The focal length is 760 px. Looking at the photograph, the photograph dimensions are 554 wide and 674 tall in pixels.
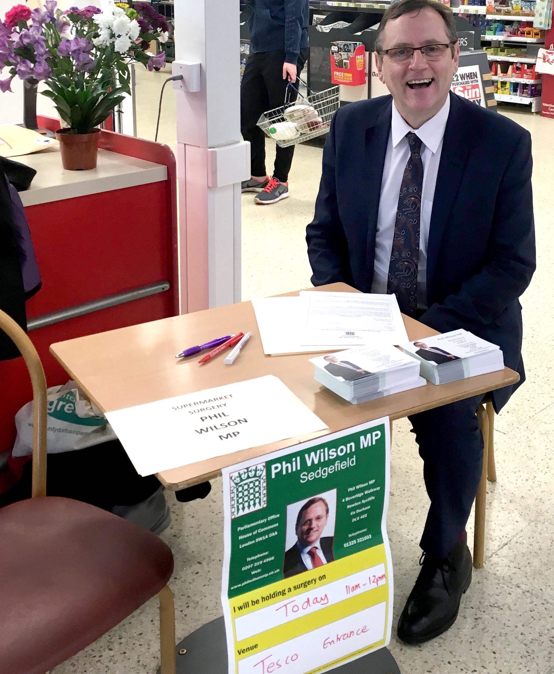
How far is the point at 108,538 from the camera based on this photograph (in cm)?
146

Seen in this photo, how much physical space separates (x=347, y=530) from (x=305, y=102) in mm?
4266

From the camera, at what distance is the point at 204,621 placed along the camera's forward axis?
6.38 feet

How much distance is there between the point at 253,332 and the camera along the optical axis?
161 cm

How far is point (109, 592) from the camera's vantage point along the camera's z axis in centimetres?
134

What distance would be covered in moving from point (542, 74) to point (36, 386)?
8241mm

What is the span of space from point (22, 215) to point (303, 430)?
1147 millimetres

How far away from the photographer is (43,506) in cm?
154

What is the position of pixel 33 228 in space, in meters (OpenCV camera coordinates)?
(-0.70, -0.31, 2.18)

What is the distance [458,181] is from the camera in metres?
1.92

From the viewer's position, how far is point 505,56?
28.5 feet

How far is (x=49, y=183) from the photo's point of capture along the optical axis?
2.21m

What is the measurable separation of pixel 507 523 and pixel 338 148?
1229 millimetres

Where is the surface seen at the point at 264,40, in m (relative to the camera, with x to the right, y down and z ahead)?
(-0.09, -2.02, 5.21)

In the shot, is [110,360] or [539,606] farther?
[539,606]

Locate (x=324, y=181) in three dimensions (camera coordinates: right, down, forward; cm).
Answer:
(13, -44, 216)

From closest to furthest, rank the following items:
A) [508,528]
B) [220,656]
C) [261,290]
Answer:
[220,656]
[508,528]
[261,290]

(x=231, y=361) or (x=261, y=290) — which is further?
(x=261, y=290)

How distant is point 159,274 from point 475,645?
58.4 inches

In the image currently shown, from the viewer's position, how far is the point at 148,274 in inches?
99.8

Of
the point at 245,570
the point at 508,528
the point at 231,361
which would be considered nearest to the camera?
the point at 245,570

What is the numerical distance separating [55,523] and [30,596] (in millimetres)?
193

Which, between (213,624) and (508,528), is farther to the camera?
(508,528)
